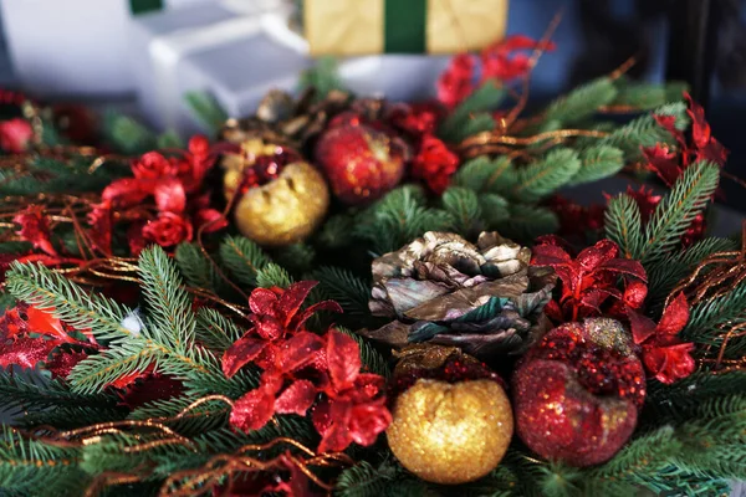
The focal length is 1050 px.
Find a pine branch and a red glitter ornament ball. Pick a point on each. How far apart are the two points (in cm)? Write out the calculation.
Pine branch: pixel (67, 301), depth ~ 56.6 cm
Red glitter ornament ball: pixel (580, 393), depth ~ 50.5 cm
Gap across the image ~ 26.8 cm
Depth gap = 56.6 - 50.5 = 6.1 cm
Straight-line distance = sqrt(gap across the image**2 + depth gap**2) = sqrt(26.8**2 + 6.1**2) = 27.5 cm
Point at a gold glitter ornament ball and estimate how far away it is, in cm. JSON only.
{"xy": [451, 429], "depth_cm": 50.1}
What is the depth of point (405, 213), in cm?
66.4
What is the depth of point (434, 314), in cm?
55.8
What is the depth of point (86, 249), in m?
0.679
